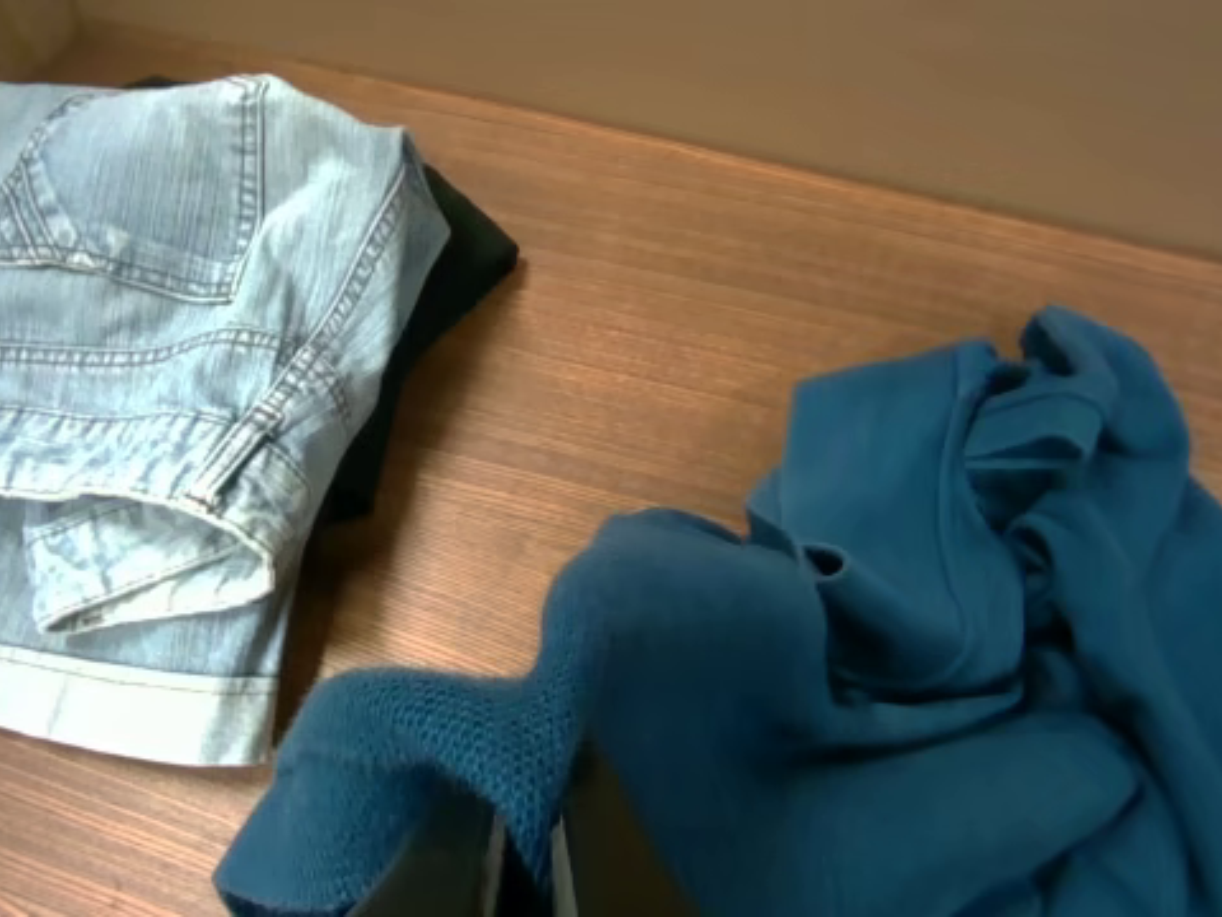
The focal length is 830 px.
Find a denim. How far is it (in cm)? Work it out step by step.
Location: (184, 238)
Endpoints: (27, 732), (230, 80)
Span in the image = √((230 − 27)² + (732 − 80)²) = 683 px
Physical span ≈ 29.6 cm
Distance from the camera = focal length × physical span / span in the image = 830 × 29.6 / 683 = 36.0 cm
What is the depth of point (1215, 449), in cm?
39.5
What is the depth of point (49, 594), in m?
0.34
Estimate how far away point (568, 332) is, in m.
0.45
